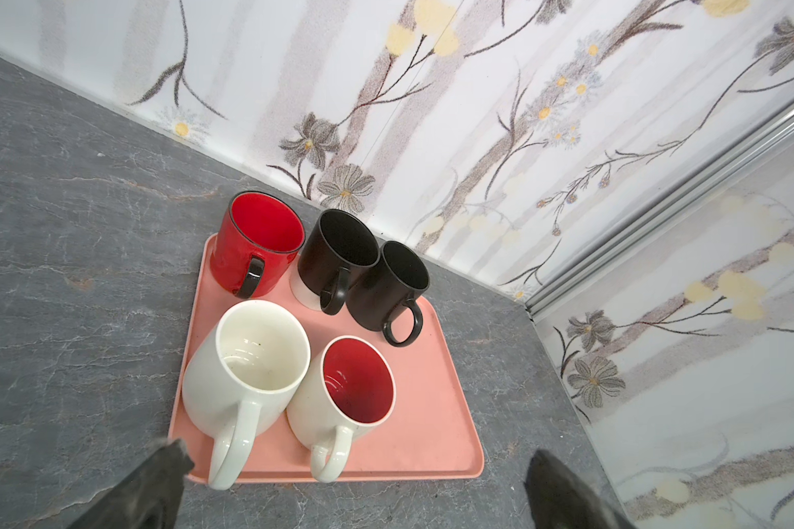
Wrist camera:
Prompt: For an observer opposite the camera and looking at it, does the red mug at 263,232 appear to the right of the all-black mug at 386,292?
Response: yes

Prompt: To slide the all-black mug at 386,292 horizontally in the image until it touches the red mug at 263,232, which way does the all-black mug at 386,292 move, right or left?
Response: left

